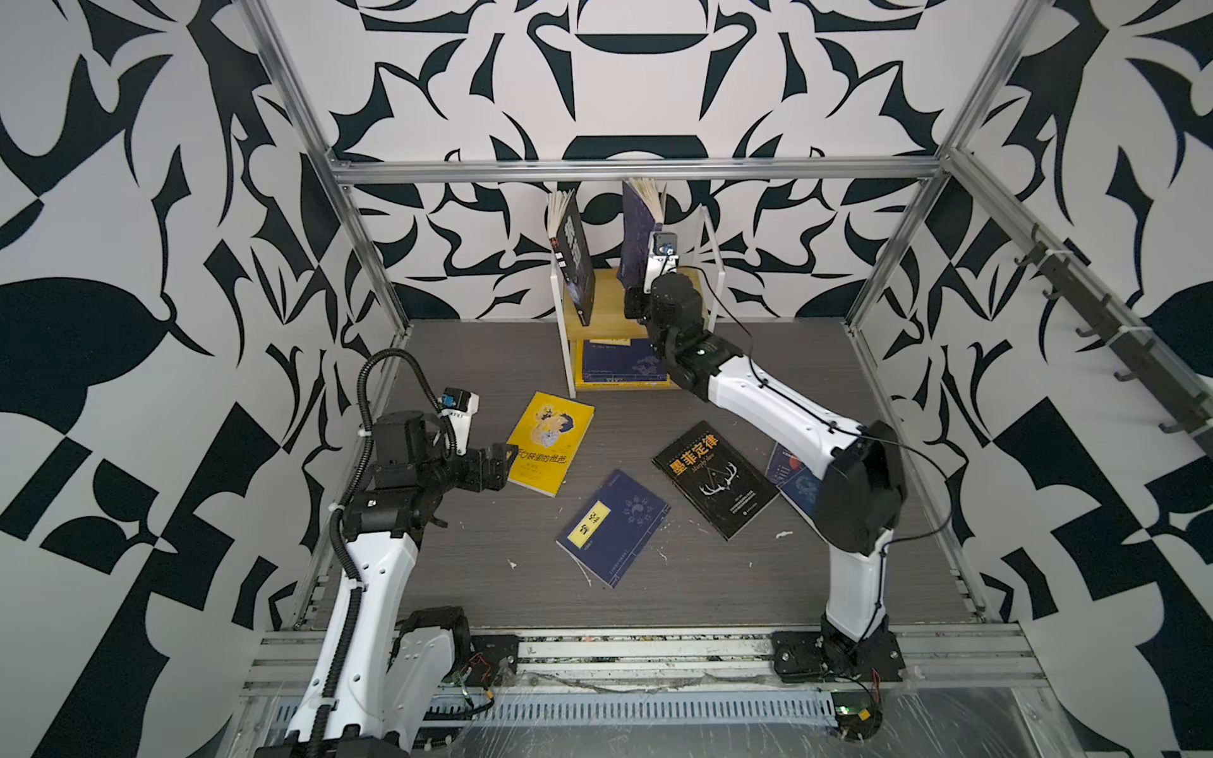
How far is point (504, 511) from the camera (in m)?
0.929
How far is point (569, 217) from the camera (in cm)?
86.0
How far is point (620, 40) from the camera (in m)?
0.812
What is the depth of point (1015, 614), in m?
0.803
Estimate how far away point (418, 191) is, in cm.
101.3
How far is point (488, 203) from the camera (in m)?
1.030
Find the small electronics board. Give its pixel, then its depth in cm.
(858, 716), 71.3 cm
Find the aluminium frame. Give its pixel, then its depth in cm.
(349, 172), 95.1 cm
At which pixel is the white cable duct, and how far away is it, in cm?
(770, 709), 71.6 cm
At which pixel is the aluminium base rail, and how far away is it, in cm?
(978, 658), 77.4 cm
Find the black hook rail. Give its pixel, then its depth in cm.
(1068, 283), 66.4 cm
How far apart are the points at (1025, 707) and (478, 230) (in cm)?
128.5
